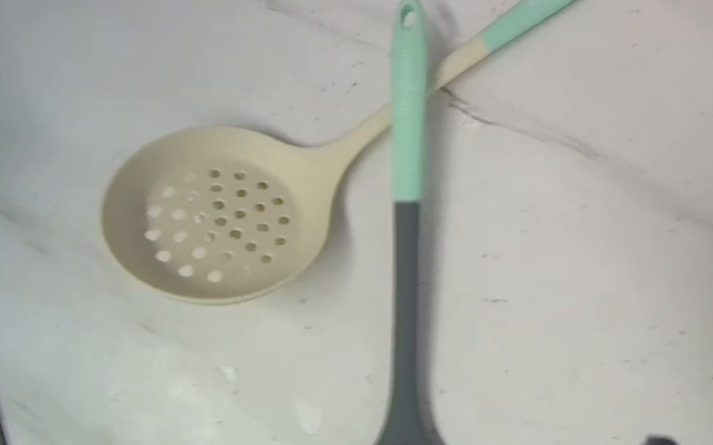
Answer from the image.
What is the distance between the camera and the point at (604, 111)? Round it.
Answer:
roughly 0.34m
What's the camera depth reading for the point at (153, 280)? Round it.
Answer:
roughly 0.33m
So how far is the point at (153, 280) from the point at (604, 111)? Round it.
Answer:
roughly 0.25m
